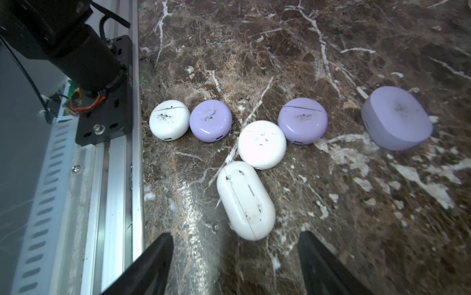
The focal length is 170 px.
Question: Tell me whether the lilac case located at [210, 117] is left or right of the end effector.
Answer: left

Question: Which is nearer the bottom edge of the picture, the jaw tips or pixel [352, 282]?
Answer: pixel [352, 282]

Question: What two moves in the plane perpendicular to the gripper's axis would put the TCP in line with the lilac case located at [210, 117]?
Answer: left by 1.1 inches and up by 1.4 inches

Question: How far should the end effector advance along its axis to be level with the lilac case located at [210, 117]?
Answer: 4.5 inches

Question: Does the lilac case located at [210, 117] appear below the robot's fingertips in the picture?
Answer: no

